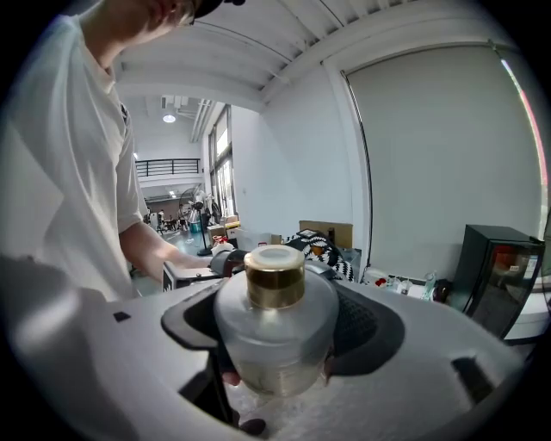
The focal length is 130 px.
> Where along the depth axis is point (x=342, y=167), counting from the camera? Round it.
103 centimeters.
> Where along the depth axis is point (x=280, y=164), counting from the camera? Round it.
163 centimeters.
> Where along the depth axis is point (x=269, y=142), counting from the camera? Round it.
173 centimeters.
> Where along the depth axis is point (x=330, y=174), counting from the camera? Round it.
113 centimeters.
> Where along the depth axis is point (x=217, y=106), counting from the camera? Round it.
373 centimeters.
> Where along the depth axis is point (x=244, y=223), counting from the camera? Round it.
267 centimeters.
